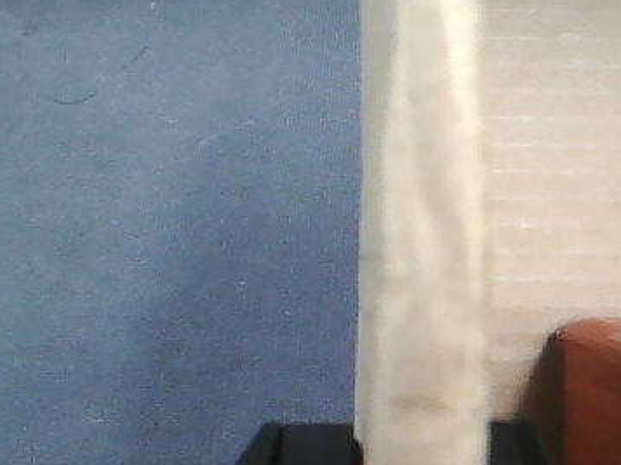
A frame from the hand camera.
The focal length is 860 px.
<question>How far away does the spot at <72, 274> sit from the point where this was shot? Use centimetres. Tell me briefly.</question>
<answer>Measured from the camera, the spot at <72, 274> is 60.3 cm away.</answer>
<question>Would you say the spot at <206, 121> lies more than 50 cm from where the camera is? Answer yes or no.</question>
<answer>yes</answer>
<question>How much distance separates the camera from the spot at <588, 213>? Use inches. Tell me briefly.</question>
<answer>The spot at <588, 213> sits 10.0 in from the camera.</answer>
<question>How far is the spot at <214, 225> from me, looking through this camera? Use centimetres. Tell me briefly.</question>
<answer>From where the picture was taken, the spot at <214, 225> is about 63.1 cm away.</answer>
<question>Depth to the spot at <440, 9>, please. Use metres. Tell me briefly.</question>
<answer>Relative to the camera, the spot at <440, 9> sits at a depth of 0.085 m.</answer>
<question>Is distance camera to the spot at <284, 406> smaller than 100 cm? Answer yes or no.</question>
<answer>yes</answer>
